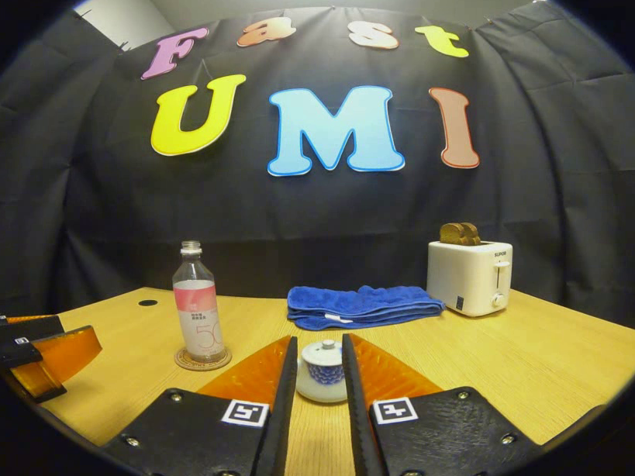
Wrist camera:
### Do you see a bottle anywhere? Return a boolean.
true

### How much greater is the camera distance to the spot at pixel x=516, y=187 than to the spot at pixel x=508, y=323? A rough figure will do.
24 centimeters behind.

### Compare the spot at pixel x=388, y=153 with the folded blue towel: which one is closer to the camera?
The folded blue towel, it seems.

### please estimate depth for the spot at pixel x=285, y=149
A rough figure will do.
Close to 66 centimeters.

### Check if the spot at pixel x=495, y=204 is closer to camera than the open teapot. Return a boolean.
I can't find the open teapot in this picture.

### At which pixel can you see a white toaster, and how far away, in centimetres?
x=470, y=277, 43 centimeters

